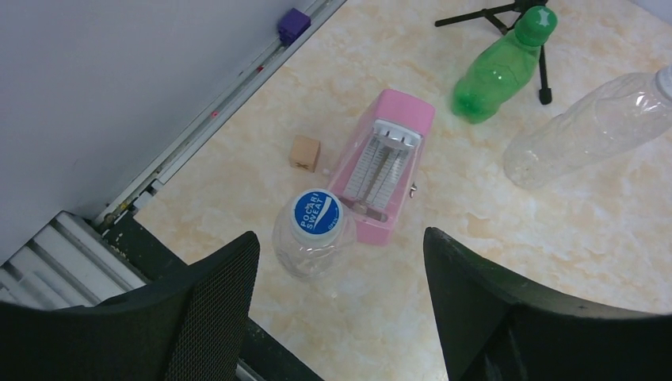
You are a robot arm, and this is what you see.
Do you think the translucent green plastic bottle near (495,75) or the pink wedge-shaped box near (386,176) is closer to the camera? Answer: pink wedge-shaped box
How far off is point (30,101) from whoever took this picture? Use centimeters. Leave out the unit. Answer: 27.8
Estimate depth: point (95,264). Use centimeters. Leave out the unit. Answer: 37.2
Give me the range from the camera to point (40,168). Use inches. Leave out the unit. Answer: 12.8
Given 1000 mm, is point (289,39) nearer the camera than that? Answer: yes
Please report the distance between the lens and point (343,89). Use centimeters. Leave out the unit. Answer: 45.1
